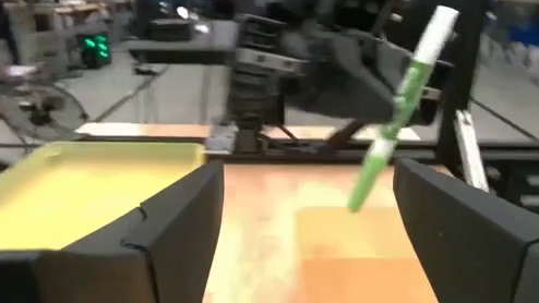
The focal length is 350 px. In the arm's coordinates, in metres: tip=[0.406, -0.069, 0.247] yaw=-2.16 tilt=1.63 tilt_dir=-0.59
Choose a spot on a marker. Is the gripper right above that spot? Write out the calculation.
Marker: at (402, 97)
Spot straight below the gripper: below the image
Error right in the image ~ 0.064 m
Error up in the image ~ 0.097 m
Image right, in the arm's axes = (cos(yaw), sin(yaw)) = (cos(-2.16), sin(-2.16)) = (-0.556, -0.831)
Image up, in the arm's axes = (-sin(yaw), cos(yaw)) = (0.831, -0.556)
Move = error right * image right + error up * image up = 0.064 * (-0.556, -0.831) + 0.097 * (0.831, -0.556) = (0.045, -0.107) m
New position = tip + move = (0.406, -0.069) + (0.045, -0.107) = (0.451, -0.176) m
Length of the move = sqrt(0.045**2 + (-0.107)**2) = 0.116 m
Lined up (within 0.02 m)? 0.116 >= 0.02, so no
